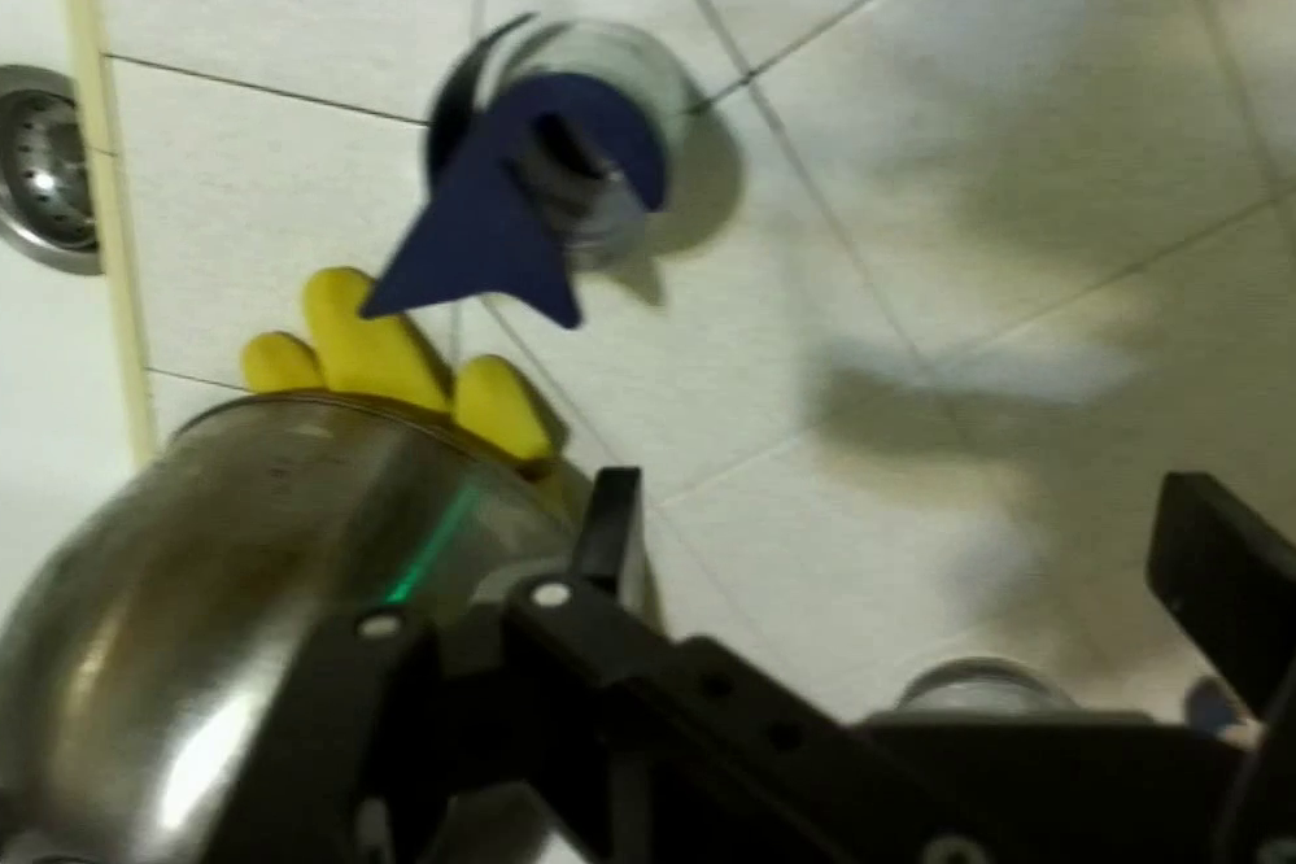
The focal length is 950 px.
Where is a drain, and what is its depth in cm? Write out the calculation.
Location: (25, 170)
Endpoints: (1, 64), (31, 259)
Apparent span = √((31 - 1)² + (259 - 64)²) = 197 px
Physical span ≈ 9.6 cm
Depth = focal length · physical span / apparent span = 950 · 9.6 / 197 = 46.3 cm
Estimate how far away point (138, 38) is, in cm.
27.4
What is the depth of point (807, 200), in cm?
28.2
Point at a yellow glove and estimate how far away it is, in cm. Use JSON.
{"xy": [365, 344], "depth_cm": 30.8}
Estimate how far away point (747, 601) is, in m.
0.37
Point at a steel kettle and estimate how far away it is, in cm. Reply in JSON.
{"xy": [267, 618], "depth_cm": 23.8}
